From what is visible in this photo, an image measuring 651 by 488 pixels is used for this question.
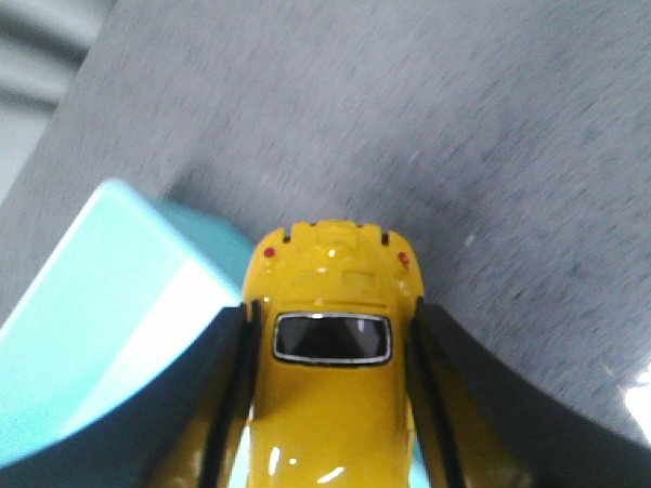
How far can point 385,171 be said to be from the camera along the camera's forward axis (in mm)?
338

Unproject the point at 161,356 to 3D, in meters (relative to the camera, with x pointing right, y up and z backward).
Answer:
(-0.118, -0.081, -0.389)

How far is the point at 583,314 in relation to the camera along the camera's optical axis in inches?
11.28

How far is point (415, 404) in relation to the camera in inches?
4.42

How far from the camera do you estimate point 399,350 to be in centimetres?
11.8

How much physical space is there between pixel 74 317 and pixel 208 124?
0.533ft

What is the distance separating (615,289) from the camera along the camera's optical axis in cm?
28.1

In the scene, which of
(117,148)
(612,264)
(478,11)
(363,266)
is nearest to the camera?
(363,266)

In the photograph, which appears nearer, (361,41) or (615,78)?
(615,78)

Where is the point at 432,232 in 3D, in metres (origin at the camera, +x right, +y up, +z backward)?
(0.065, 0.007, -0.322)

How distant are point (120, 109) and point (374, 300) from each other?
1.254 ft

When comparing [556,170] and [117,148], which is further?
[117,148]

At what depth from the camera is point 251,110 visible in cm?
38.2

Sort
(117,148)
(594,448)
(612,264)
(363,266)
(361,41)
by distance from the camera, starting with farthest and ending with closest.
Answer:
(117,148) → (361,41) → (612,264) → (363,266) → (594,448)

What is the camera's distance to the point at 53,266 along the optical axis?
299 mm

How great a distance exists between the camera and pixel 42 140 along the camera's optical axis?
0.466 meters

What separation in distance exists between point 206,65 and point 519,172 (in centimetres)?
24.4

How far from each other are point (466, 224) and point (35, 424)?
1.080 ft

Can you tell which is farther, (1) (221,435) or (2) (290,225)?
(2) (290,225)

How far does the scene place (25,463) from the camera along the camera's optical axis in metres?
0.065

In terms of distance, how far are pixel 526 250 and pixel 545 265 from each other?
0.041 feet

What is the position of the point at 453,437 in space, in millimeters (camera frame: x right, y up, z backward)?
(21, -32, -90)

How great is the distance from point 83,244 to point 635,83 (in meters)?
0.316
